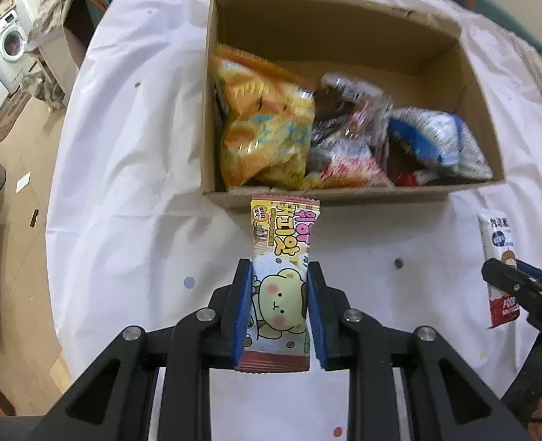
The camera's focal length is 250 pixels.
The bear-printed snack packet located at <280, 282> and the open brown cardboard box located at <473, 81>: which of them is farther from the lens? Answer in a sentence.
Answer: Between the bear-printed snack packet located at <280, 282> and the open brown cardboard box located at <473, 81>, the object deeper in the scene is the open brown cardboard box.
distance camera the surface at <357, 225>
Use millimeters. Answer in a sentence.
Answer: The range from the camera to the surface at <357, 225> is 223 millimeters.
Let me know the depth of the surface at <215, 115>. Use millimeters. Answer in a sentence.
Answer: The distance from the camera to the surface at <215, 115> is 156 millimeters.
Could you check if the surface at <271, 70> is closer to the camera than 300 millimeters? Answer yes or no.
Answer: yes
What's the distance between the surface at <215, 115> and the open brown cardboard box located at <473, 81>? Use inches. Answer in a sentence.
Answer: Measured in 3D, the distance from the surface at <215, 115> to the open brown cardboard box located at <473, 81> is 10.7 inches.
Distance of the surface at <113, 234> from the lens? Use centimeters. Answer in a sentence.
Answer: The camera is separated from the surface at <113, 234> by 20.1 centimeters.
